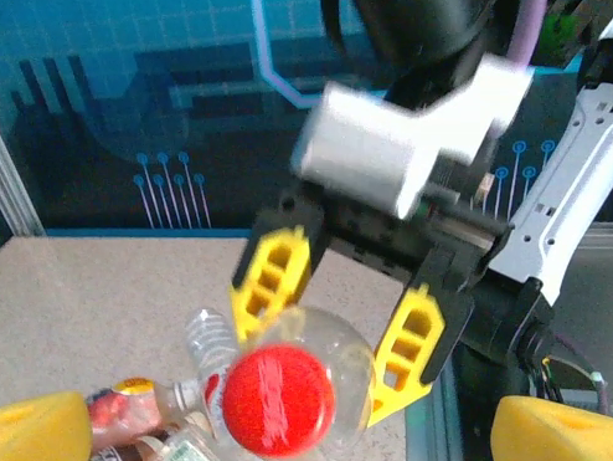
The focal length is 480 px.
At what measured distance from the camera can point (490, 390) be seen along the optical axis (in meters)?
0.46

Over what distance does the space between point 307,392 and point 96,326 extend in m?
0.59

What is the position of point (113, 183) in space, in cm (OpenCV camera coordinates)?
(-33.3, -8.1, 81.8)

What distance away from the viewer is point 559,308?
0.60m

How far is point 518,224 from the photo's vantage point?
1.407ft

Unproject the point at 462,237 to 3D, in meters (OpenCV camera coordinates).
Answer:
(0.064, 0.003, 0.203)

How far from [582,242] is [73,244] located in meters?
0.81

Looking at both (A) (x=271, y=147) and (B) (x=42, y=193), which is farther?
(B) (x=42, y=193)

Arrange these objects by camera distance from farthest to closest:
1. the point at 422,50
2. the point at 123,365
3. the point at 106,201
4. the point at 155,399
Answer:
1. the point at 106,201
2. the point at 123,365
3. the point at 155,399
4. the point at 422,50

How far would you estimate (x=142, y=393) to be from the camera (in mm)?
460

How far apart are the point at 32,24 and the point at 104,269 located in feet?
1.23

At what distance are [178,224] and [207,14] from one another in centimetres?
35.7

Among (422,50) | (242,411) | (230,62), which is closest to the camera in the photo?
(242,411)

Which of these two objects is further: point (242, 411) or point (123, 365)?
point (123, 365)

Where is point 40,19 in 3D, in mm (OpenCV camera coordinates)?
(-383, -303, 678)

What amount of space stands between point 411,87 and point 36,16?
66.4 cm

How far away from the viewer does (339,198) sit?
8.25 inches

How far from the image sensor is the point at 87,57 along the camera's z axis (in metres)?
0.70

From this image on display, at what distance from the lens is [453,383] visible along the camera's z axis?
1.675 feet

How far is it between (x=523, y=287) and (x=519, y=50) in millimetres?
293

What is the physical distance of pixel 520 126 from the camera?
0.67 meters

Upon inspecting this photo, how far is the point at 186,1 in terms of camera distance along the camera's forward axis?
640 millimetres

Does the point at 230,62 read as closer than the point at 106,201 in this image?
Yes
